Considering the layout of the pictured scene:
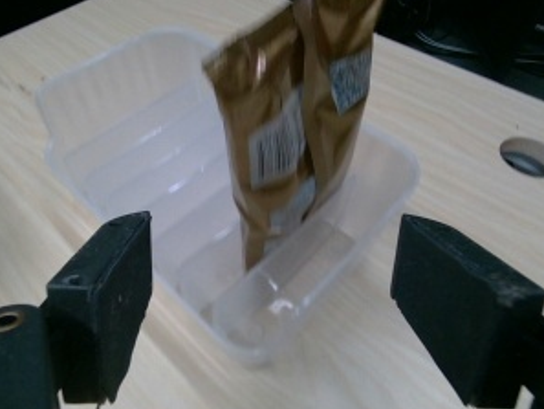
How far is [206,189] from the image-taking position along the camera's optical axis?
32.4 cm

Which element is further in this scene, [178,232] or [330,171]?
[178,232]

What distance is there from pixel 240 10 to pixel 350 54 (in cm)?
39.0

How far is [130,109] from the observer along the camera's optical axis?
1.080 feet

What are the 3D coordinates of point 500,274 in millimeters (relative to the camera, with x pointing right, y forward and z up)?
(40, 73, -12)

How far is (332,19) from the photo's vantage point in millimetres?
152

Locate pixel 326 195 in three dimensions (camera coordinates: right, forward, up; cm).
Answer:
(3.1, 23.5, 0.5)

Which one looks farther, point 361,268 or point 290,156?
point 361,268

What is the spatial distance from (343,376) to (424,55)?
35.6cm

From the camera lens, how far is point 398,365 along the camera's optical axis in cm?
25.0

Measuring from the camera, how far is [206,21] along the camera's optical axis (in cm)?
48.5

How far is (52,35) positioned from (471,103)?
18.73 inches

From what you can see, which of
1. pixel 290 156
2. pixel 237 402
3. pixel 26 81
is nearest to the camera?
pixel 290 156

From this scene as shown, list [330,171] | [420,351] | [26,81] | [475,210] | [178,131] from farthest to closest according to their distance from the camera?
[26,81]
[178,131]
[475,210]
[420,351]
[330,171]

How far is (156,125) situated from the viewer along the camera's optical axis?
35.5 cm

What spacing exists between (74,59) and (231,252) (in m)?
0.316

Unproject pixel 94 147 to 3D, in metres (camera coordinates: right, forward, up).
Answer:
(-0.146, 0.315, 0.047)

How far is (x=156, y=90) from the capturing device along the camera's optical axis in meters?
0.341

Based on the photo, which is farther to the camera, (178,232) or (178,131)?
(178,131)

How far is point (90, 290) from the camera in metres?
0.061

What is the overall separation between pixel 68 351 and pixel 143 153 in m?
0.299

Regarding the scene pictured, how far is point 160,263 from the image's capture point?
283 mm

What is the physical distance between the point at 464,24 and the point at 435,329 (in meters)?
1.797
